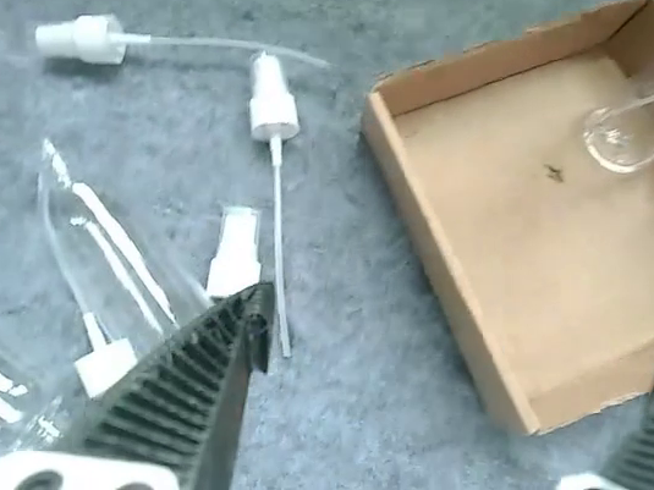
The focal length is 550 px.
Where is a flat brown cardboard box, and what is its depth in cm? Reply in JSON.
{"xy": [503, 221], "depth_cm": 27.4}
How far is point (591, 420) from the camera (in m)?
0.25
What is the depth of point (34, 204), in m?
0.27
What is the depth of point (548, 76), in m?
0.30
